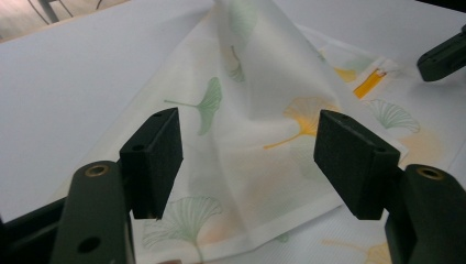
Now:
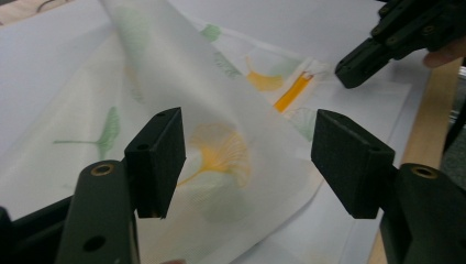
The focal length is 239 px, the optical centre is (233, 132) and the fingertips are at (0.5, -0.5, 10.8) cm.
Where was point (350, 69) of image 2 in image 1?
[435, 62]
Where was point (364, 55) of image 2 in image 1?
[453, 49]
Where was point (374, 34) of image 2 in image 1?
[464, 30]
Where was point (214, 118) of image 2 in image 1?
[314, 91]
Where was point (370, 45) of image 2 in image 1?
[461, 40]
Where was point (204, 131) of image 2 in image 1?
[301, 103]
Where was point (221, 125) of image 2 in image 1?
[319, 98]
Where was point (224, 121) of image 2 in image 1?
[323, 94]
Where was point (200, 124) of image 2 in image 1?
[298, 97]
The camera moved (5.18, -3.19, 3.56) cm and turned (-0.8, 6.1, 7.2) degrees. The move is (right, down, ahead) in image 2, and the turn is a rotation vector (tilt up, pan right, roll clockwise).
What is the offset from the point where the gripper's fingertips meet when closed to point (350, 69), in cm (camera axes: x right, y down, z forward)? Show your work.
In image 1: (435, 62)
Lens distortion: small, but the shift is too small to rely on once the turn is undone
Depth by eye ≈ 20.5 cm
Right of the camera = (x - centre x) * depth / focal length = (350 - 233) * 20.5 / 239 = 10.0 cm
Down from the camera = (y - centre y) * depth / focal length = (69 - 132) * 20.5 / 239 = -5.4 cm
From the fingertips = (right, down, depth) - fingertips = (10.0, -5.4, 20.5) - (0.5, -0.5, 10.8) = (9.5, -4.9, 9.7) cm
Is that point where the fingertips would close? no
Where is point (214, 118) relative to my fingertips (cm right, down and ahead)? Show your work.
In image 1: (314, 91)
Lens distortion: small
Corrected for the turn = (314, 91) rotated by (0.8, -6.1, -7.2) degrees = (281, 81)
Disparity in x = 281 - 214 = 67 px
Pixels from centre = 281 - 233 = 48 px
Depth = (focal length * move right - pixels from centre * move ahead) / disparity = (239 * 5.18 - 48 * 3.56) / 67 = (1238.02 - 170.88) / 67 = 1067.14 / 67 = 15.9 cm
Right of the camera = (x - centre x) * depth / focal length = (214 - 233) * 15.9 / 239 = -1.3 cm
Down from the camera = (y - centre y) * depth / focal length = (118 - 132) * 15.9 / 239 = -0.9 cm
From the fingertips = (right, down, depth) - fingertips = (-1.3, -0.9, 15.9) - (0.5, -0.5, 10.8) = (-1.8, -0.4, 5.1) cm
Is that point where the fingertips would close? no
